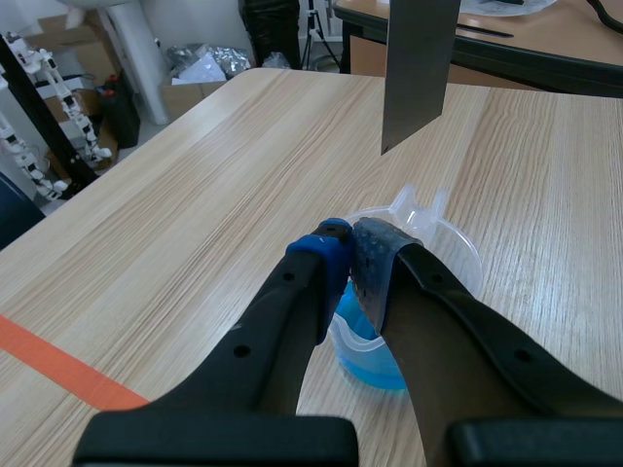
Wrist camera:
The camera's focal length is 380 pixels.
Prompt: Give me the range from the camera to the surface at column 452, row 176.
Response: 15.5 inches.

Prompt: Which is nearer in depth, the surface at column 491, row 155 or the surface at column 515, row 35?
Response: The surface at column 491, row 155.

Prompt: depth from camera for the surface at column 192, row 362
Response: 10.8 inches.

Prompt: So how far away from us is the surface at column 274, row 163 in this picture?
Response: 17.6 inches.

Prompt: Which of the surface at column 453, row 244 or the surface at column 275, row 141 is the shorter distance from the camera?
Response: The surface at column 453, row 244.

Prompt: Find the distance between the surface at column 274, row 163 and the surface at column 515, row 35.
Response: 18.2 inches.

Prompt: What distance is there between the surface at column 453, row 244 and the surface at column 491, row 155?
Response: 9.5 inches.

